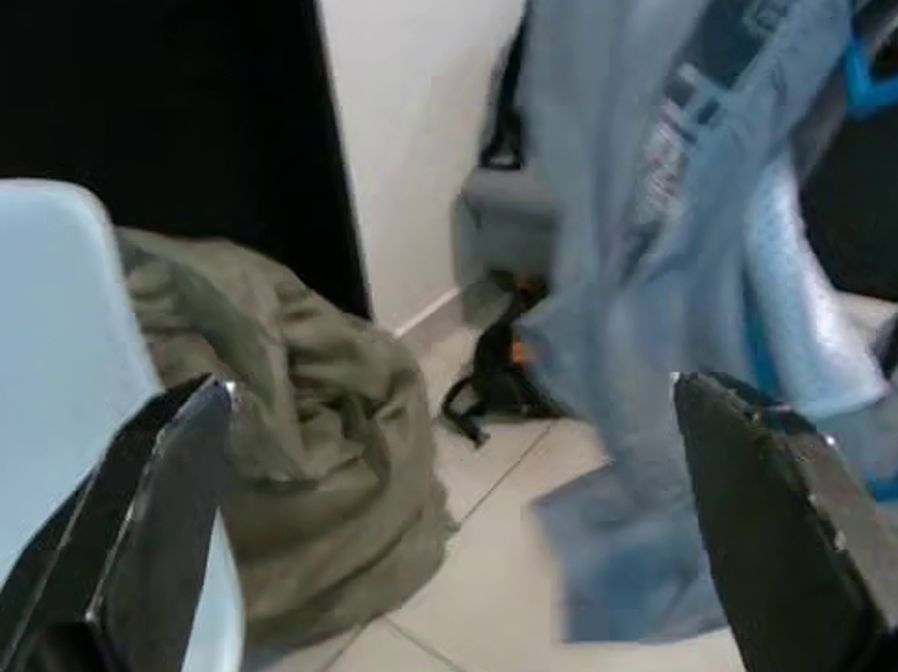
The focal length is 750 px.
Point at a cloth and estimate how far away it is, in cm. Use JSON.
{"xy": [334, 508], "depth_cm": 88.5}
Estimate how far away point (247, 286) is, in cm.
89.1
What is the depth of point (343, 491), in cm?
88.1
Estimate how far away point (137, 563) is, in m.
0.075
